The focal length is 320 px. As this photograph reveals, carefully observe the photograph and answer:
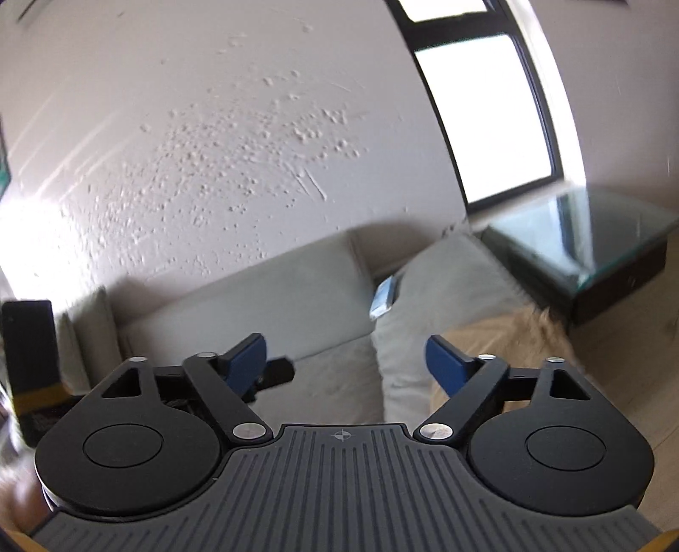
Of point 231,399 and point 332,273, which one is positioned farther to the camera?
point 332,273

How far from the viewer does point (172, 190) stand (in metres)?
0.827

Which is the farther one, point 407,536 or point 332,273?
point 332,273

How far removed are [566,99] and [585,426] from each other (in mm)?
1126

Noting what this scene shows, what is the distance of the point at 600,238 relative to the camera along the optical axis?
567mm

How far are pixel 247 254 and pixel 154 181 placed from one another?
38.4 centimetres

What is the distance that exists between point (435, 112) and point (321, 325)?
641 mm

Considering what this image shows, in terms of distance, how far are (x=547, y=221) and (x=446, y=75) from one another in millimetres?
528

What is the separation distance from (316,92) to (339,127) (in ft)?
0.386

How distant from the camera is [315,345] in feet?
2.522

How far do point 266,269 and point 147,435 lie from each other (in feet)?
2.495

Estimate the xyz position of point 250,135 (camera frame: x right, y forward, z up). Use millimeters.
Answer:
(-261, 780, 374)

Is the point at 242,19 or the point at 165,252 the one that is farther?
the point at 165,252

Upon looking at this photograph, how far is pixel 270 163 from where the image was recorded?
0.806m

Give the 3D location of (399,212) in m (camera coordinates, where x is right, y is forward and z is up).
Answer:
(0.144, 0.855, 0.167)

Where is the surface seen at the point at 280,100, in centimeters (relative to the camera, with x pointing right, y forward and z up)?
(-17.7, 75.0, 46.1)

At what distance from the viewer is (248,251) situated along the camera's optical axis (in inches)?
34.94

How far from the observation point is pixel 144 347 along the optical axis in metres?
0.906

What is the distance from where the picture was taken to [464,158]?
0.873 m

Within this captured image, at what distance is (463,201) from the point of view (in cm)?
85.0

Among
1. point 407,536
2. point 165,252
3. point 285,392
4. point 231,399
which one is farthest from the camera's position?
point 165,252

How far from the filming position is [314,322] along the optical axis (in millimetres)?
770

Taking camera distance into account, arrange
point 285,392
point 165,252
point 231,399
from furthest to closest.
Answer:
point 165,252 → point 285,392 → point 231,399
